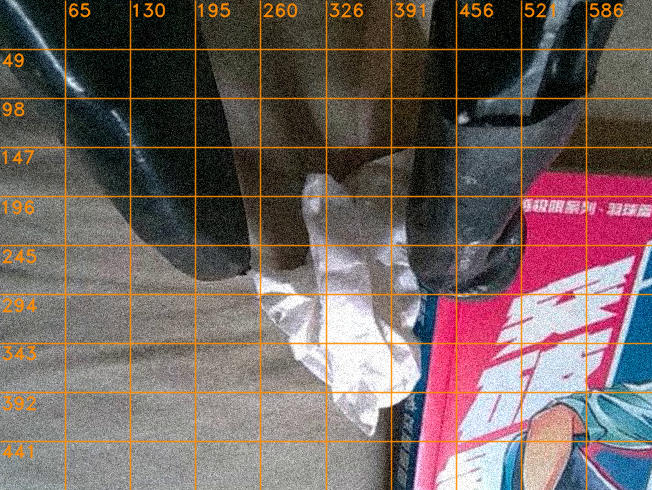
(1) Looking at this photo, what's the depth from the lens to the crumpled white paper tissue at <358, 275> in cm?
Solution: 10.9
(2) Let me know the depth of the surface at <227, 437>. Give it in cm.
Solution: 13.1
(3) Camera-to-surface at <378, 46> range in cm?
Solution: 11.4
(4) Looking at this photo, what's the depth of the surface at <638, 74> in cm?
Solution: 11.7
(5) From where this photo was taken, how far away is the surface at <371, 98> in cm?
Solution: 11.4
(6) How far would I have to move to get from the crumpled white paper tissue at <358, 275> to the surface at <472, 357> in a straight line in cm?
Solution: 3.6
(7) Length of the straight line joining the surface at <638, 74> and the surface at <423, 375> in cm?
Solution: 8.9
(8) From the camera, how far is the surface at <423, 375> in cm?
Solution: 11.7
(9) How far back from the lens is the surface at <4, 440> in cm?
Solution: 12.7
